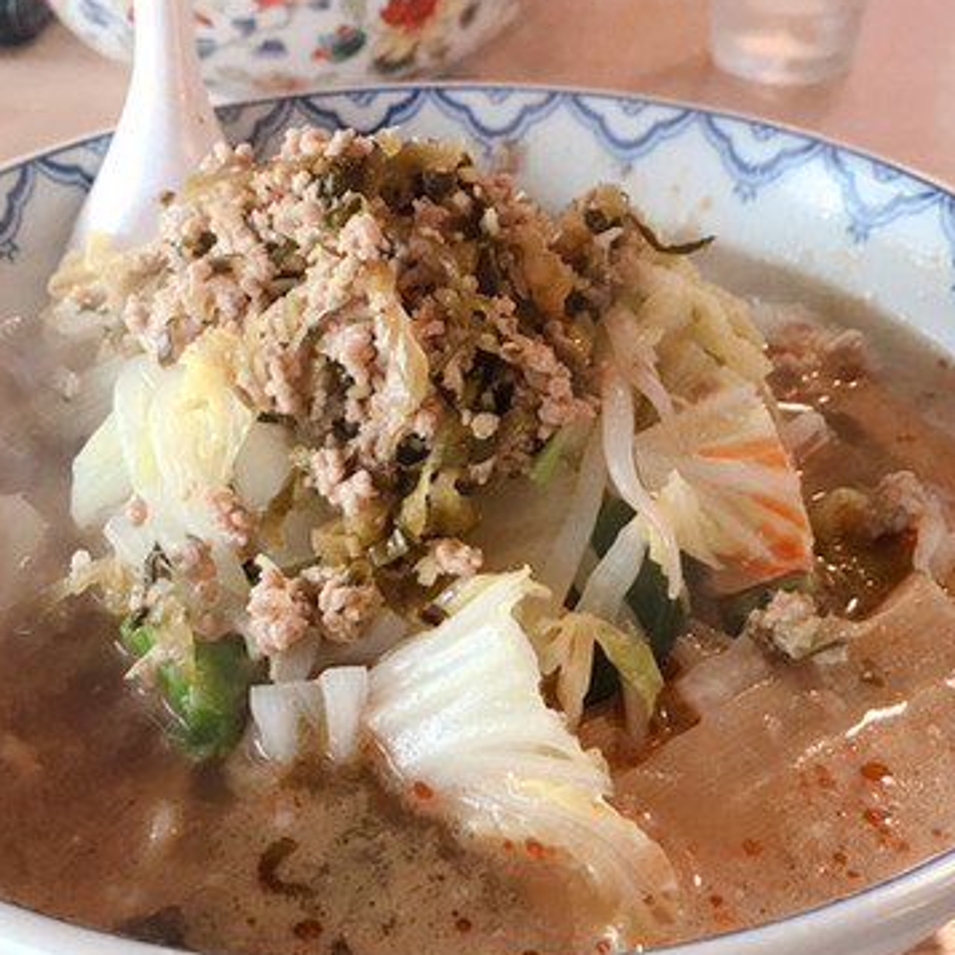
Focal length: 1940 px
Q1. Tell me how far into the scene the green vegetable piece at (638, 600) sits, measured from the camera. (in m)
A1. 0.269 m

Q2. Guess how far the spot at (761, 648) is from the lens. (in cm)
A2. 27.3 cm

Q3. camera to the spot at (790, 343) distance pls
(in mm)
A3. 333 mm

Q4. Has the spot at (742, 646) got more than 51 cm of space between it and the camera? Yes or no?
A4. no

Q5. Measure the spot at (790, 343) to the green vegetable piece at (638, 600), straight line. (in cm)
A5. 8.4 cm

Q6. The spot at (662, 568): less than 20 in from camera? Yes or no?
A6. yes

